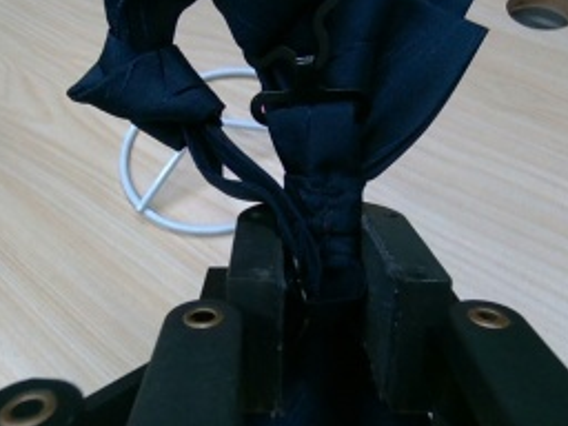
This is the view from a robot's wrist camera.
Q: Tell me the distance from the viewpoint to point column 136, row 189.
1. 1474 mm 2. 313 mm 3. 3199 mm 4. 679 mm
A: 2
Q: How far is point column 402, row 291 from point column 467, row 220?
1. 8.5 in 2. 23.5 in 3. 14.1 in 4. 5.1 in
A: 1
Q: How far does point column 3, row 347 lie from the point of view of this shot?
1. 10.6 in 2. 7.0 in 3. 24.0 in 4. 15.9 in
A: 1
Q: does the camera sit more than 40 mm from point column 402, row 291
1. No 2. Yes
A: 2
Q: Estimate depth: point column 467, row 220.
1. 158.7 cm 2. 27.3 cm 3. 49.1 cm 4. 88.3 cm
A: 2
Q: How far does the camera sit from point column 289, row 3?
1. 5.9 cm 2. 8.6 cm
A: 2
